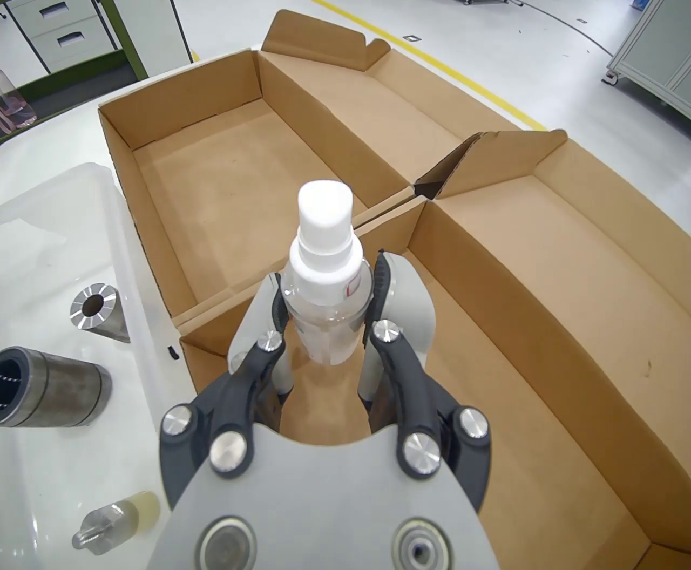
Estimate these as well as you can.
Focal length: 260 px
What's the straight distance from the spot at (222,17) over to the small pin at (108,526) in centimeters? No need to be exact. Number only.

297

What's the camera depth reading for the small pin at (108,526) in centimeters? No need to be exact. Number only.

13

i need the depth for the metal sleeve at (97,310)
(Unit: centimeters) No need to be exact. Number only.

20

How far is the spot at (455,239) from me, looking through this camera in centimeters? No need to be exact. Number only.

20

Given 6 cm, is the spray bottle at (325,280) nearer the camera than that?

nope

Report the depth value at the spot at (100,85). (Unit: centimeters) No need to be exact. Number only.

76

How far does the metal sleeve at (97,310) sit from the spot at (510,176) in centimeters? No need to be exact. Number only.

40

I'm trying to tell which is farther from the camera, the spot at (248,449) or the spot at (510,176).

spot at (510,176)

